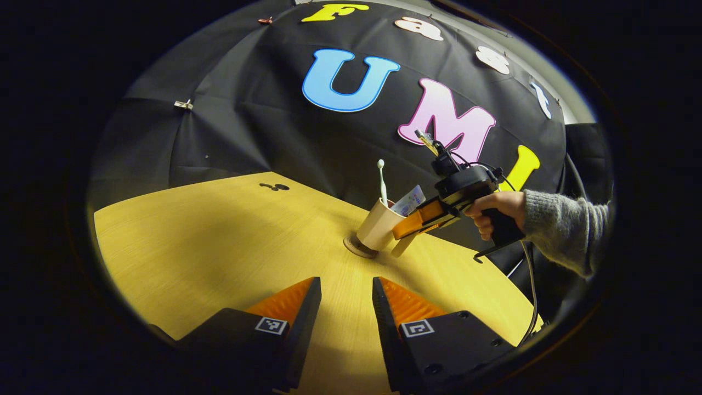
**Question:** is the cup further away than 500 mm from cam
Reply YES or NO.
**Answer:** NO

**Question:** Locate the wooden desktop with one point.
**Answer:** (219,247)

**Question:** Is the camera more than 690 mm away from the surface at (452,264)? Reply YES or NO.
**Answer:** NO

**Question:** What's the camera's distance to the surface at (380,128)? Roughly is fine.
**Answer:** about 543 mm

